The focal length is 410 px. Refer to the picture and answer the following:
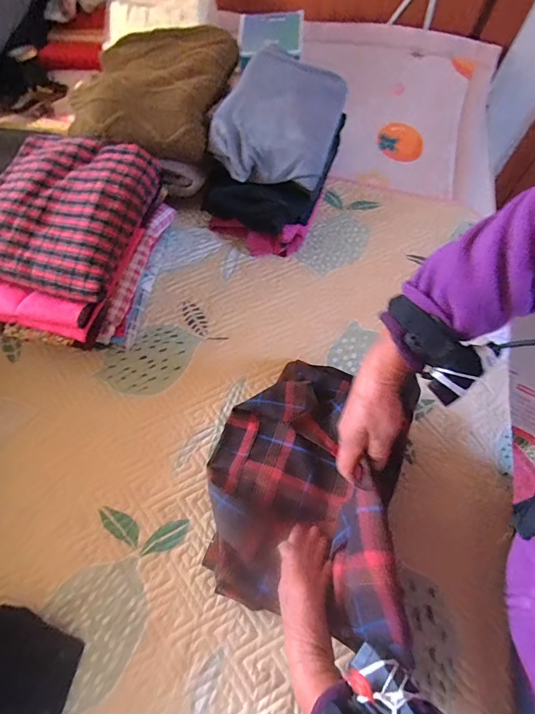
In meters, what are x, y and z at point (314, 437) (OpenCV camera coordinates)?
(0.064, 0.109, 0.561)

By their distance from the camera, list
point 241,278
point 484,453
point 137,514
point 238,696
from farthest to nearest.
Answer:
point 241,278 > point 484,453 > point 137,514 > point 238,696

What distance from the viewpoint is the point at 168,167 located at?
0.669 m

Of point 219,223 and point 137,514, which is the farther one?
point 219,223

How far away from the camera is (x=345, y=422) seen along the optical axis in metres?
0.414

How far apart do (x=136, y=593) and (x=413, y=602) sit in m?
0.327

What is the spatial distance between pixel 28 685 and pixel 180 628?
0.506 feet

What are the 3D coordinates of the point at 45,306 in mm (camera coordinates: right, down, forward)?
(-283, -64, 524)

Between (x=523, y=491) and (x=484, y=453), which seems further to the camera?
(x=523, y=491)

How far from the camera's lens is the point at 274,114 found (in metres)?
0.652

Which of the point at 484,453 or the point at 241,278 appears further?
the point at 241,278

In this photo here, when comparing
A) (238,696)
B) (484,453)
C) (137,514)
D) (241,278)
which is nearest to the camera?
(238,696)

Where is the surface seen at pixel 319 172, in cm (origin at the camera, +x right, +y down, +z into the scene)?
(7.9, -28.4, 63.3)

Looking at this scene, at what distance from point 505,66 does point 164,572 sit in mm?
1215

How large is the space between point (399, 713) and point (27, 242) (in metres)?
0.623

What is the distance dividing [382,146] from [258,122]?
37.1 cm

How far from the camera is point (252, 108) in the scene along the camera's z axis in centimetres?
64.6

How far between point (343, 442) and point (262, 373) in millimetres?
237

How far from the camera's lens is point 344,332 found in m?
0.668

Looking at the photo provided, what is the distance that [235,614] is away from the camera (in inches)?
18.96

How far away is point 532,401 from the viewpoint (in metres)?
1.180

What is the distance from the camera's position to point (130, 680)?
0.445 meters

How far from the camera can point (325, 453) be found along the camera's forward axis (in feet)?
1.823
